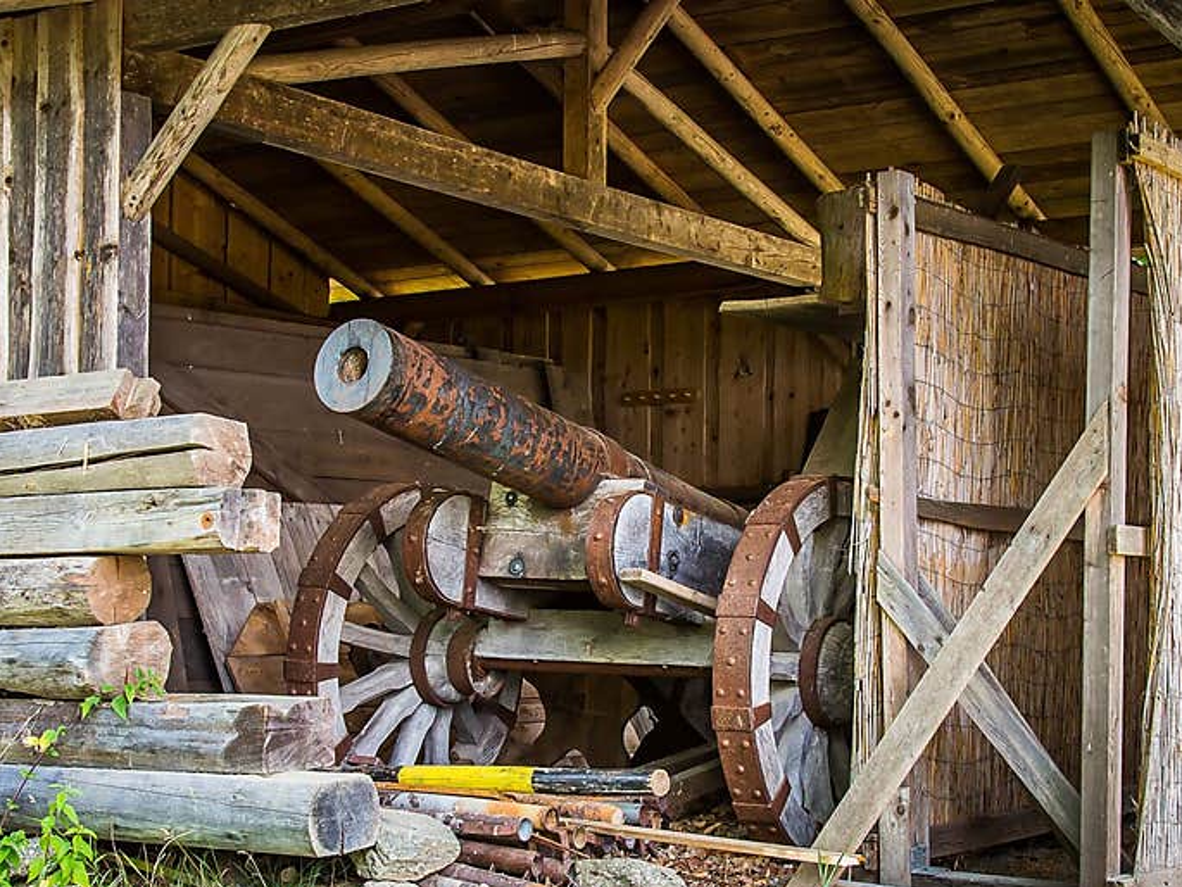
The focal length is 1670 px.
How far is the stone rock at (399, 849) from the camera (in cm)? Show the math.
Edge pixels: (351, 856), (459, 856)
Actual span ~ 32.1 cm
Apparent span = 459 - 351 = 108 px
Distance from the camera = focal length * actual span / apparent span = 1670 * 32.1 / 108 = 496.4 cm
